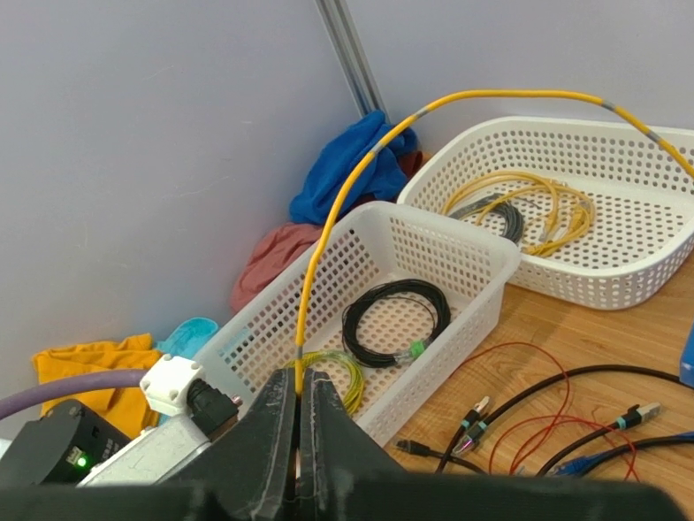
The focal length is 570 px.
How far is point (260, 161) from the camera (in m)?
0.900
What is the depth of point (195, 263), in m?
0.889
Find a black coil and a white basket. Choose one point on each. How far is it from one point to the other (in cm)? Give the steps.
Black coil: pixel (412, 286), depth ≈ 75.7 cm
White basket: pixel (671, 206), depth ≈ 67.5 cm
Difference in the image plane ≈ 30.9 cm
Depth difference = 75.7 − 67.5 = 8.2 cm
Total distance = √(difference in the image plane² + depth difference²) = √(30.9² + 8.2²) = 32.0 cm
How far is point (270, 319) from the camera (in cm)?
74.6
